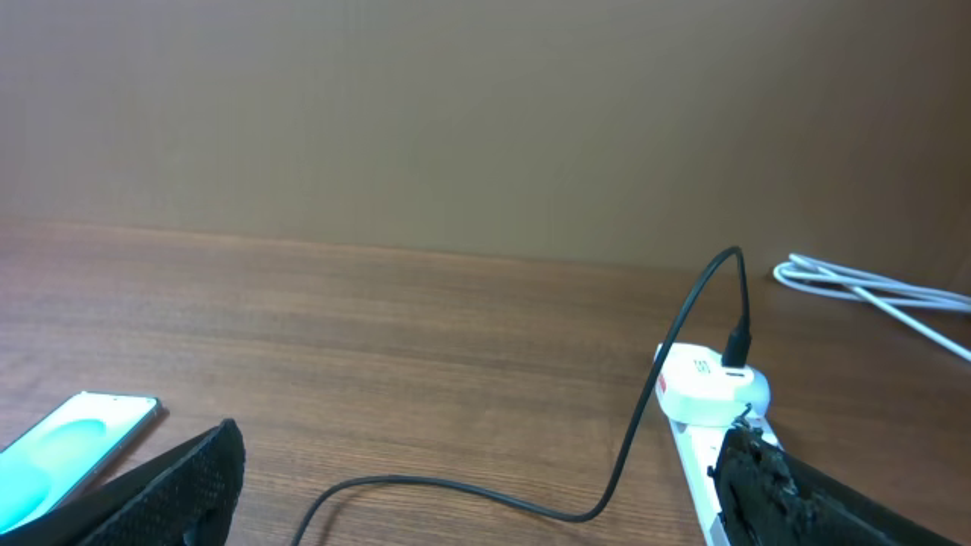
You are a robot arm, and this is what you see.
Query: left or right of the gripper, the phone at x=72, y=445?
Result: Left.
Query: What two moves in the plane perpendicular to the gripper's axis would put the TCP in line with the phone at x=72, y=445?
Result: It's 0.27 m left and 0.16 m down in the gripper's frame.
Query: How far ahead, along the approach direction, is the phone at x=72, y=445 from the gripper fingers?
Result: 0.17 m ahead.
